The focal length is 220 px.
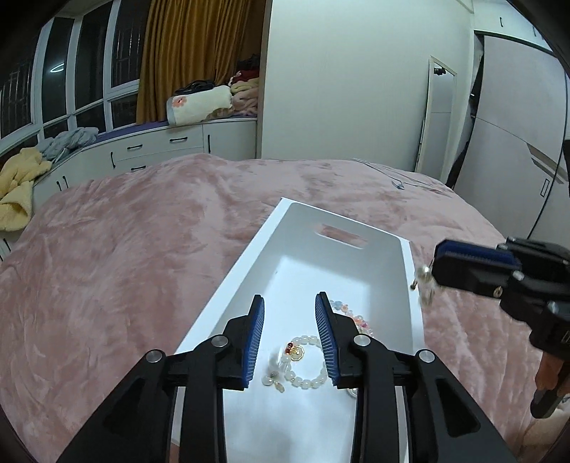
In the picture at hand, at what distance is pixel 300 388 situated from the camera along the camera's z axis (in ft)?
0.651

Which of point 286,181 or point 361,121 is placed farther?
point 361,121

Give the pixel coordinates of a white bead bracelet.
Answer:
(310,381)

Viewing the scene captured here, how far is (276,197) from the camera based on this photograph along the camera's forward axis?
47.8 cm

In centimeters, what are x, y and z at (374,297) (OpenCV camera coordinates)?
(12.8, 7.6, 29.4)

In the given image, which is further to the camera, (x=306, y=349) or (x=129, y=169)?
(x=129, y=169)

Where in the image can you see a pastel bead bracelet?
(356, 319)

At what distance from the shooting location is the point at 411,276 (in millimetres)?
212

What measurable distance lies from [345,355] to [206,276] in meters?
0.236

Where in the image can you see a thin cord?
(399, 183)

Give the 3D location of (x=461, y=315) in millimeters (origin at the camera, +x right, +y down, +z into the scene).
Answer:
(318, 127, 288)

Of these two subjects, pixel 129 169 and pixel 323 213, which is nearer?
pixel 323 213

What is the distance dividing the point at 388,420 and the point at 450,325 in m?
0.351

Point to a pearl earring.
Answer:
(424, 281)

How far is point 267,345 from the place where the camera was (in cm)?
23.3

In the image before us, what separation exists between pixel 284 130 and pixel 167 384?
4.122 feet

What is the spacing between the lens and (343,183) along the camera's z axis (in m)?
0.598

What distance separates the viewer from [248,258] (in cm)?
19.6

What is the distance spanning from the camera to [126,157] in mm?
1200

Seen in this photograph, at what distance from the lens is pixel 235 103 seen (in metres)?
1.208

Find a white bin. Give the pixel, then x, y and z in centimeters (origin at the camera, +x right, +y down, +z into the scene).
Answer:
(356,264), at (10.5, 2.8, 31.7)

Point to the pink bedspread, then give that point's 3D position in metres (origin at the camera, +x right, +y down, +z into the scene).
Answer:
[125, 249], at (-0.255, 0.007, 0.277)

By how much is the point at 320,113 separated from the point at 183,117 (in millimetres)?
867
